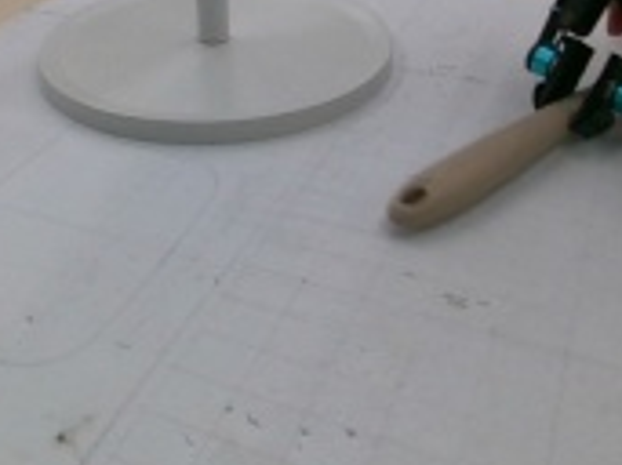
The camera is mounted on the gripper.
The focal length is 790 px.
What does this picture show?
A black gripper with blue-green parts holds a beige handle with a hole in its end over a scuffed white surface, near a round pale base with a post.
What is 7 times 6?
42
Is the handle located at (478, 172) further away from the camera than point (230, 59)?
no
What's the camera's distance to point (5, 118)? Report lengths in inches. Leave out the unit.
16.3
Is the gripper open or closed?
Closed around something
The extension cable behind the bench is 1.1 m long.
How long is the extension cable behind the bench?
The extension cable is 1.1 m long.
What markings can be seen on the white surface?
It has faint lines, some forming a grid, along with small dark scuffs and specks.
